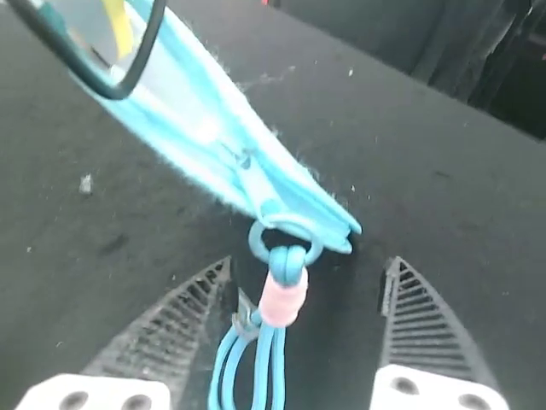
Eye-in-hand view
From the viewpoint of this photo, pixel (11, 22) is 16.2 in away.
Between pixel (31, 307) and pixel (411, 114), the one closer to the camera is pixel (31, 307).
Looking through the camera, pixel (65, 363) is about 8.3 in away.
Looking at pixel (74, 279) and pixel (63, 141), the camera sits closer to pixel (74, 279).
From where the picture was taken, pixel (316, 119) is about 14.6 in away.
In the real scene, pixel (11, 22) and pixel (74, 279) are separated by 13.3 in, point to point.
